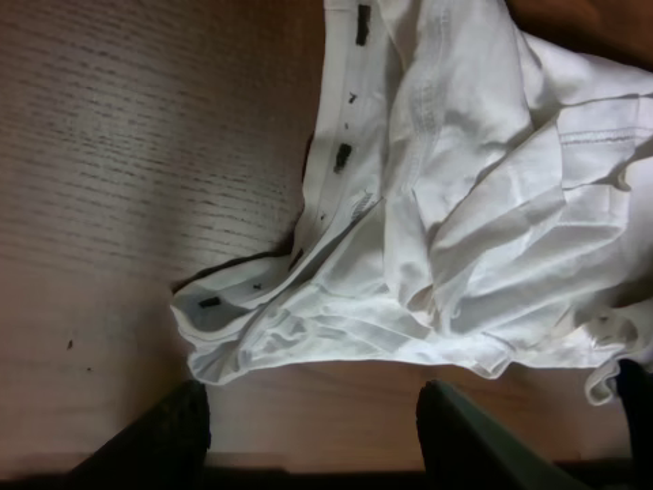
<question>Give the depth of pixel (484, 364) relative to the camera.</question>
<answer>12.1 in</answer>
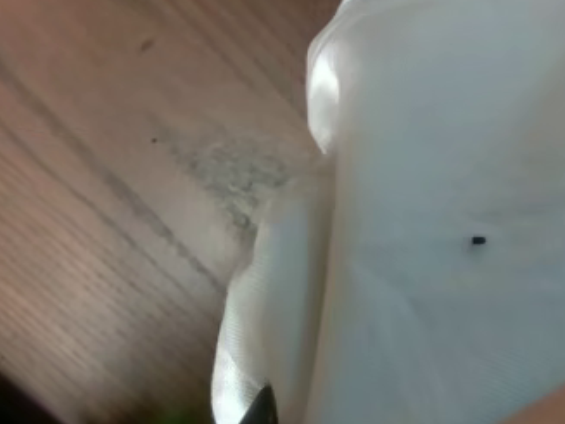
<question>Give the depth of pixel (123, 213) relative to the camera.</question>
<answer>10.1 in</answer>
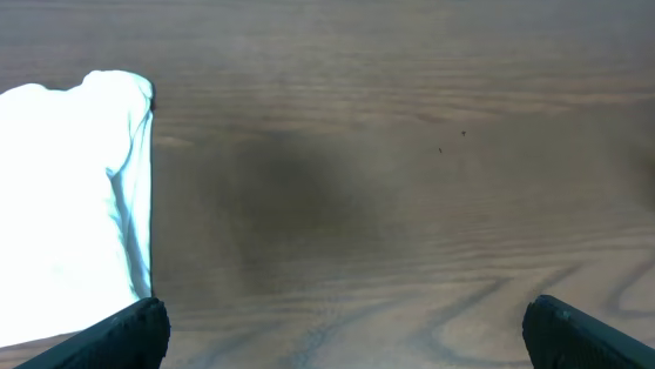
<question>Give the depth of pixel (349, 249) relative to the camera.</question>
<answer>14.1 in</answer>
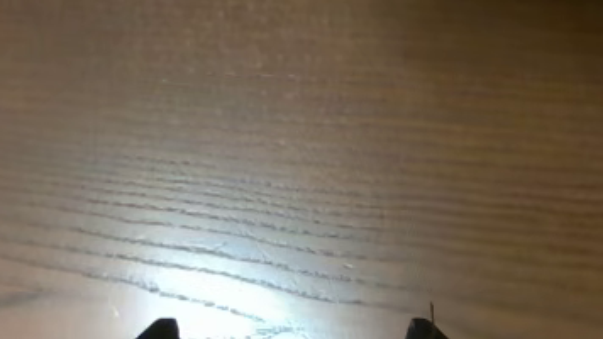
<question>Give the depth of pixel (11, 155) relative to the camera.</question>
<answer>9.1 in</answer>
